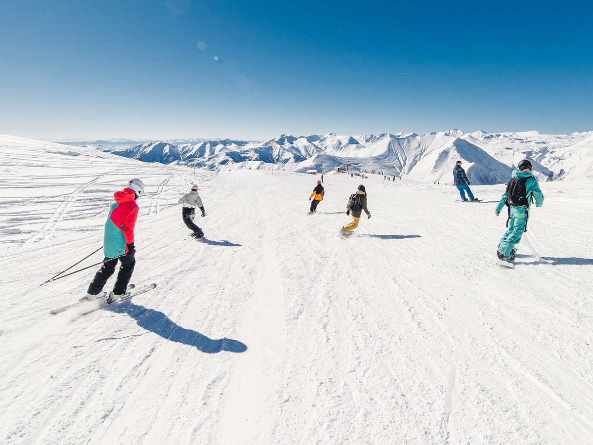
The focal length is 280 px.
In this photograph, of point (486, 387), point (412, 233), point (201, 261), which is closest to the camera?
point (486, 387)

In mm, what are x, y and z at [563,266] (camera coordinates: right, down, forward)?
(4807, 792, 5104)

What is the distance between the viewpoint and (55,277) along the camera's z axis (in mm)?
4994

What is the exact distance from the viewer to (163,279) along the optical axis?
5423 mm

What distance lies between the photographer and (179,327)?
387cm

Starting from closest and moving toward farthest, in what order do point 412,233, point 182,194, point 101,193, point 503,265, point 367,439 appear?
point 367,439 → point 503,265 → point 412,233 → point 101,193 → point 182,194

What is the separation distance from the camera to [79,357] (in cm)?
328

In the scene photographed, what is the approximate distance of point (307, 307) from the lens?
427cm

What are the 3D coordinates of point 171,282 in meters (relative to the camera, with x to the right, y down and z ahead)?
(-2.35, 1.11, 5.31)

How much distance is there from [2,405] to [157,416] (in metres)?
1.46

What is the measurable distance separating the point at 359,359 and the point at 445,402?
87 cm

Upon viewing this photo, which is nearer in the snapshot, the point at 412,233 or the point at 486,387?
the point at 486,387

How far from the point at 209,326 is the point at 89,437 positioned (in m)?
1.67

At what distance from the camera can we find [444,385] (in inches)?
106

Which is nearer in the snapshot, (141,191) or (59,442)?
(59,442)

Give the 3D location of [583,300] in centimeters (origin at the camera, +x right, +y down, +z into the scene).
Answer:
(398, 109, 392)

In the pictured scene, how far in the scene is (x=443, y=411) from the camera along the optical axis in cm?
243

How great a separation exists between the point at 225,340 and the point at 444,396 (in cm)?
246

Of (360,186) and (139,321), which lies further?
(360,186)

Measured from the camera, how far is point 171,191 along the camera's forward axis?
17900mm

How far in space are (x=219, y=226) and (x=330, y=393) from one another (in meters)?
7.99

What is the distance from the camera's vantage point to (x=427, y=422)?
2338 mm

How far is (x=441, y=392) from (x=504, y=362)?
0.88m
